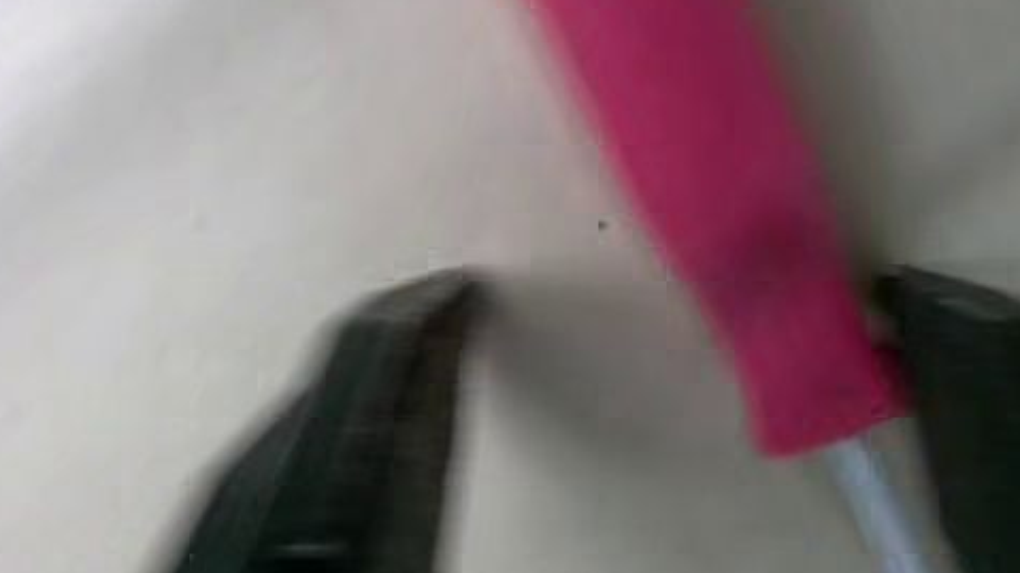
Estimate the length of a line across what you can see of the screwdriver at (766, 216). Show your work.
True span ≈ 1.9 cm
Endpoints: (671, 265), (824, 187)
Span in pixels = √((824 - 671)² + (265 - 187)²) = 172 px
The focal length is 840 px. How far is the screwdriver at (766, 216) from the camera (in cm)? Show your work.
Distance from the camera = focal length × true span / span in pixels = 840 × 1.9 / 172 = 9.3 cm
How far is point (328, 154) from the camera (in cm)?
9.8
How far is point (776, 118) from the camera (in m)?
0.087
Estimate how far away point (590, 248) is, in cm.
10.0
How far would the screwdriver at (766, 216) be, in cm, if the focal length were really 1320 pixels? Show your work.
Distance from the camera = focal length × true span / span in pixels = 1320 × 1.9 / 172 = 14.6 cm
